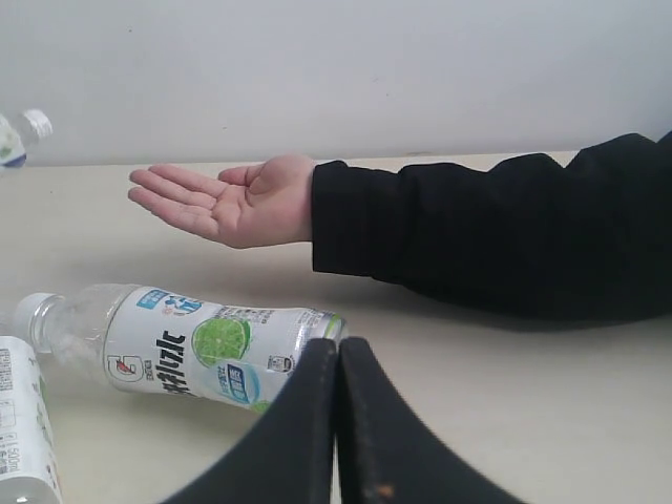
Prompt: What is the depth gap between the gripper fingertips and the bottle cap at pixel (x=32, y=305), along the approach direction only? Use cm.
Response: Approx. 21.3 cm.

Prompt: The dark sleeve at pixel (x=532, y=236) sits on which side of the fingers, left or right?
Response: Right.

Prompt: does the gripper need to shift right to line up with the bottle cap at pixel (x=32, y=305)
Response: No.

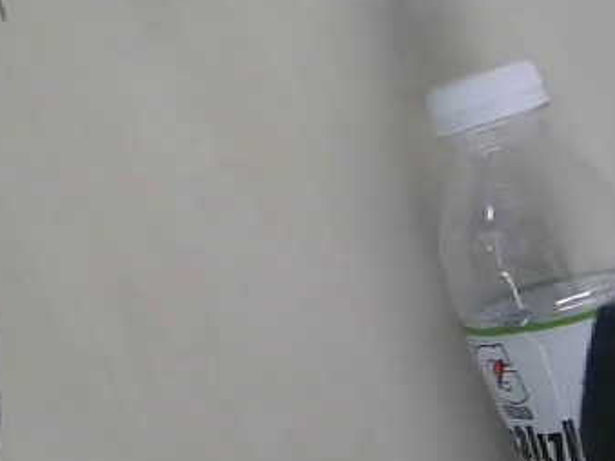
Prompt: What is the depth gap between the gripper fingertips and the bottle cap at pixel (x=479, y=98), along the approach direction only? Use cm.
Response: Approx. 18.9 cm.

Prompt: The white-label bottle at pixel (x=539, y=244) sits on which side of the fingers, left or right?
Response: Right.

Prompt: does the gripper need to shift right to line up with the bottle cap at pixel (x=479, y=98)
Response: Yes.

